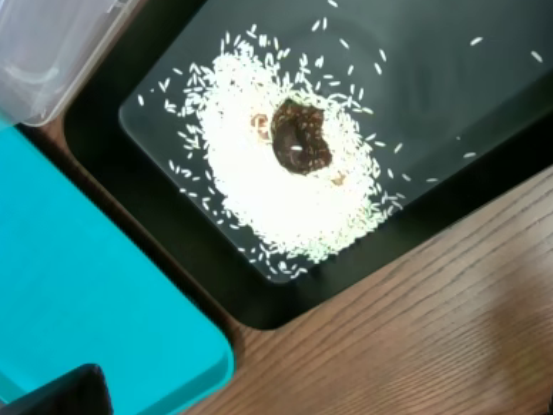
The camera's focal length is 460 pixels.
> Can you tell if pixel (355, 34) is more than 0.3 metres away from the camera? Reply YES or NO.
NO
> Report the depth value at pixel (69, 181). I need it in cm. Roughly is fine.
~35 centimetres
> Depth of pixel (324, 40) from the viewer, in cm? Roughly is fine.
~25 centimetres
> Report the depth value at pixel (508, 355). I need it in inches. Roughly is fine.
~12 inches
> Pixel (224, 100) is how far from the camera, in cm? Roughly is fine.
~29 centimetres
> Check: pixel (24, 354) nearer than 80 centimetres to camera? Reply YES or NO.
YES
